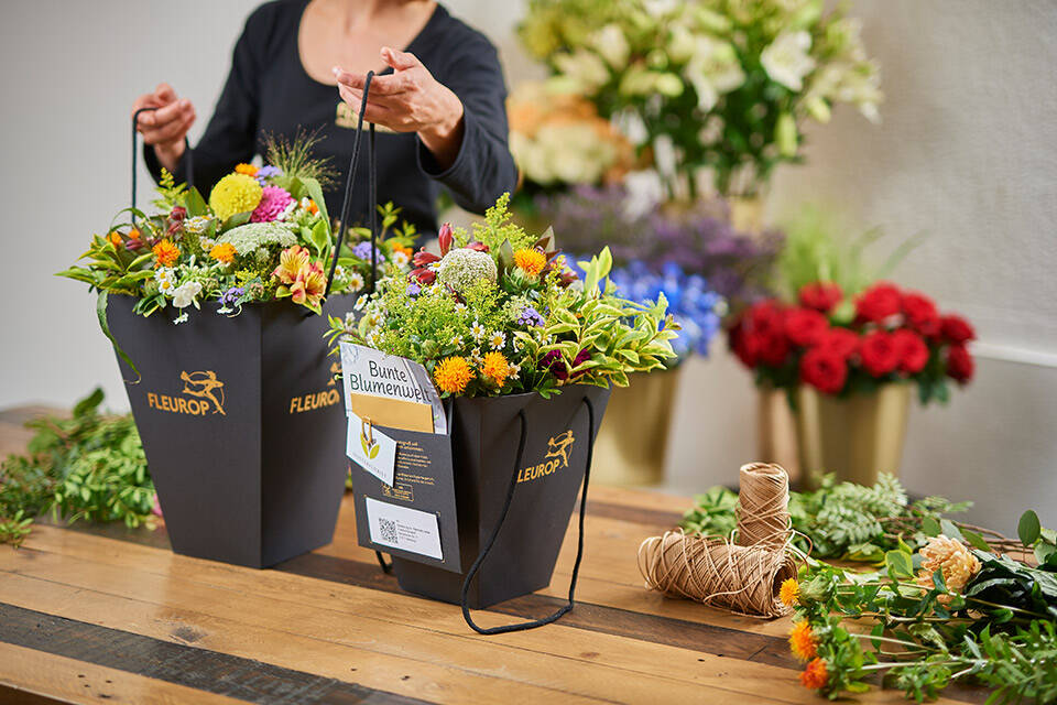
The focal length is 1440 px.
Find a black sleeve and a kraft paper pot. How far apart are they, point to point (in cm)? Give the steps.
Black sleeve: pixel (478, 130), depth ≈ 160.2 cm
Kraft paper pot: pixel (239, 425), depth ≈ 148.6 cm
Difference across the image ≈ 40.4 cm
Depth difference = 160.2 − 148.6 = 11.6 cm
Straight-line distance = √(difference across the image² + depth difference²) = √(40.4² + 11.6²) = 42.0 cm
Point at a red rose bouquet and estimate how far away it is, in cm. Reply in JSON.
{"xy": [853, 342], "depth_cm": 238.6}
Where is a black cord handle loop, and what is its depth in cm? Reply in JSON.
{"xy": [502, 520], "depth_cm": 138.1}
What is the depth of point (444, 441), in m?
1.362
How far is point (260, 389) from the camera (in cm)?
146.8
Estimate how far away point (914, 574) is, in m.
1.410
